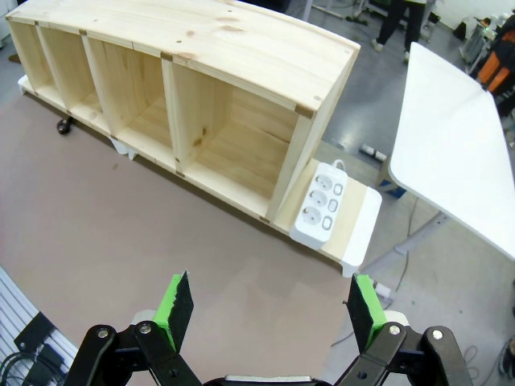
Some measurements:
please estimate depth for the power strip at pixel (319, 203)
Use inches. That's 21.4 inches.
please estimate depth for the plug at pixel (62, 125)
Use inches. That's 25.0 inches.
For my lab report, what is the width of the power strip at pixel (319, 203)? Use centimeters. I'd estimate 6.9 centimeters.
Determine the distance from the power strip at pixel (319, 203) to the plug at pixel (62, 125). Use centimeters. Around 67.5 centimeters, point to point.
